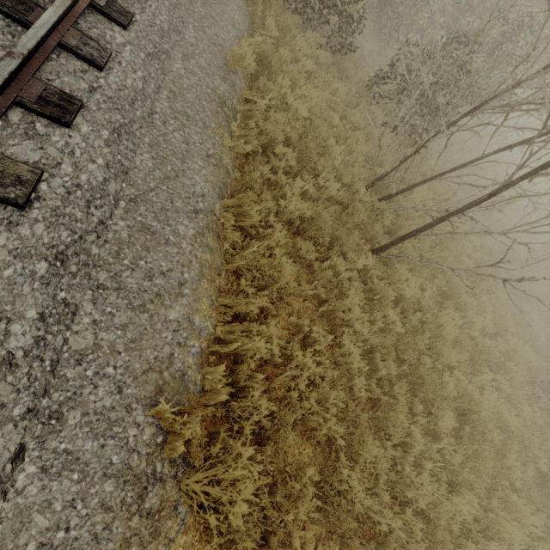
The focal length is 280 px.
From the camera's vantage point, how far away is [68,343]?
2.12 m

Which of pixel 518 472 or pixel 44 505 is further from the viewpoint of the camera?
pixel 518 472

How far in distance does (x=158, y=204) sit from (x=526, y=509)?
7834 mm

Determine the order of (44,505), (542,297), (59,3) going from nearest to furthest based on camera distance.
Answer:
(44,505) < (59,3) < (542,297)

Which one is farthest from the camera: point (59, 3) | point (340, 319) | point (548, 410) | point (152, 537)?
point (548, 410)

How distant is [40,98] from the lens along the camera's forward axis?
251cm

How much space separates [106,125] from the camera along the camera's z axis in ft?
9.48

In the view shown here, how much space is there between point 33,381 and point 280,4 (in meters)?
9.60

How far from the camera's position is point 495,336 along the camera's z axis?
8.64 metres

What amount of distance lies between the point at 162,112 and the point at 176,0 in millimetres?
2630

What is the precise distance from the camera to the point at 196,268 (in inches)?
121

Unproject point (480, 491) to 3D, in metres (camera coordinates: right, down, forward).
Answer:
(3.51, 3.70, 4.70)

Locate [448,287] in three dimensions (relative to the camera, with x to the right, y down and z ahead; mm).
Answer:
(4696, 338, 7457)

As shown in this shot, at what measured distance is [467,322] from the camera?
7.38 meters

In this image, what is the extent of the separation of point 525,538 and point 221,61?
10.1 metres

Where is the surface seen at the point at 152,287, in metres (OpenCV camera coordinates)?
(-1.18, 0.12, 2.66)

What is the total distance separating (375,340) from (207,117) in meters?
4.37

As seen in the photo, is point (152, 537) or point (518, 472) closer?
point (152, 537)

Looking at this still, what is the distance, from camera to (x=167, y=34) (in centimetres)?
411

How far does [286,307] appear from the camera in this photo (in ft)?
14.1

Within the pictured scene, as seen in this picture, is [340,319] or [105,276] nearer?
[105,276]

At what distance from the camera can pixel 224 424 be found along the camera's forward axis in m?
2.81

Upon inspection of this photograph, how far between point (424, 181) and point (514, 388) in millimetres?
6266
